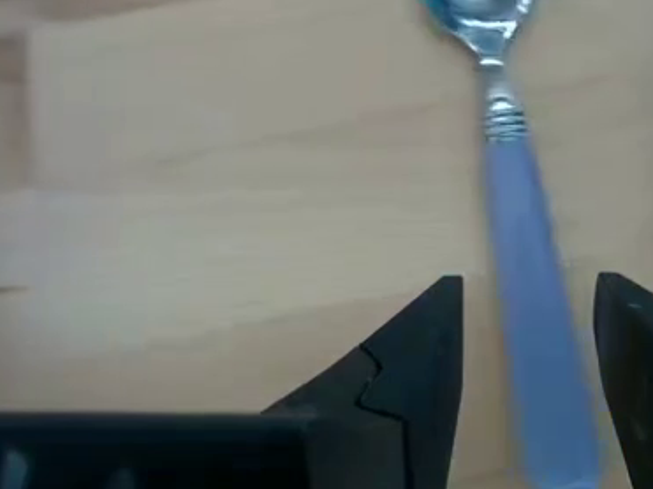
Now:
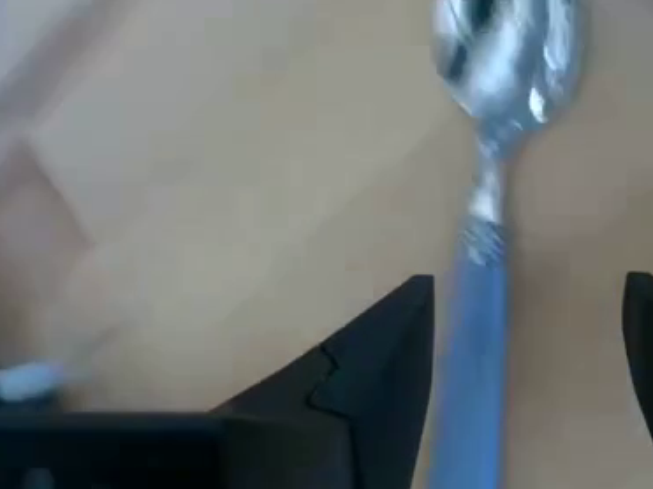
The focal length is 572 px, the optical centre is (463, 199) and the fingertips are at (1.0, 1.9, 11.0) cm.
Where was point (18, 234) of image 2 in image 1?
out of view
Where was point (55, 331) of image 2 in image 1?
out of view
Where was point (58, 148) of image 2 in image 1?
[53, 63]
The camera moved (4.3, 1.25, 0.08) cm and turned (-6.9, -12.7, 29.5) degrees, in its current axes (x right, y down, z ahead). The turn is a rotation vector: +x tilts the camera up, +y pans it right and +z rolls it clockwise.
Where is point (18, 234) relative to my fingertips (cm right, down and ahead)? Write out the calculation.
Same point in image 1: out of view, so can't triangulate
Estimated depth: about 19.4 cm
Right of the camera: about -15.3 cm
Down from the camera: about 1.2 cm
Offset = (right, down, depth) - fingertips = (-15.3, 1.2, 19.4) - (1.0, 1.9, 11.0) = (-16.3, -0.7, 8.4) cm
Between the fingers? no
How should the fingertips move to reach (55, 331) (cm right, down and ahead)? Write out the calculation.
Same point in image 1: out of view, so can't triangulate
Estimated depth: about 18.8 cm
Right of the camera: about -13.6 cm
Down from the camera: about 4.4 cm
Offset = (right, down, depth) - fingertips = (-13.6, 4.4, 18.8) - (1.0, 1.9, 11.0) = (-14.6, 2.5, 7.8) cm
Between the fingers? no
